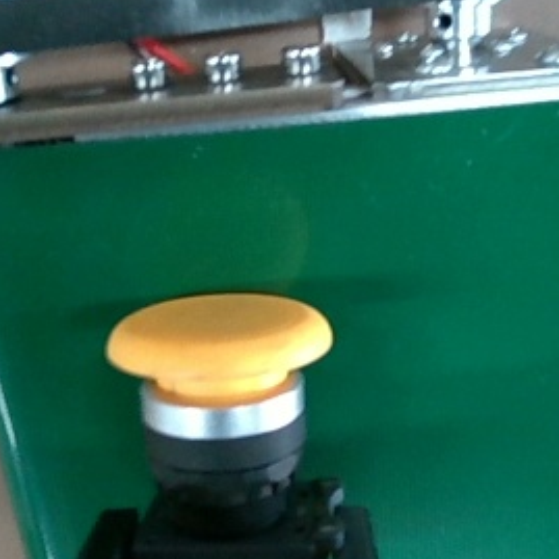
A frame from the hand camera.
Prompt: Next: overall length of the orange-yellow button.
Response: 38 millimetres

